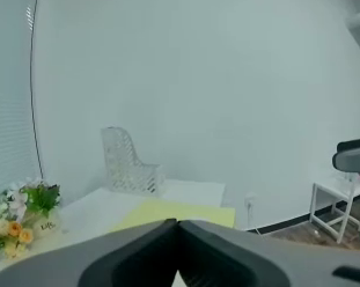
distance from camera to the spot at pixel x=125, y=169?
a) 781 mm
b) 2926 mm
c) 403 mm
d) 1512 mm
a) 781 mm

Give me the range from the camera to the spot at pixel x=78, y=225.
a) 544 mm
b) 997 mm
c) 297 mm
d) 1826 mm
a) 544 mm

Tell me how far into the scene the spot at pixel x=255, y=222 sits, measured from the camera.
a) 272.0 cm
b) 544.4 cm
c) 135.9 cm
c) 135.9 cm

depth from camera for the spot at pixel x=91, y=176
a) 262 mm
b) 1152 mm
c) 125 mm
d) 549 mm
b) 1152 mm

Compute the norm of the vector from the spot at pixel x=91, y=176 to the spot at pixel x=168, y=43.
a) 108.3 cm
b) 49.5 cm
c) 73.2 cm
a) 108.3 cm

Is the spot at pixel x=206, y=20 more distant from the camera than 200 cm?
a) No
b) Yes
a) No

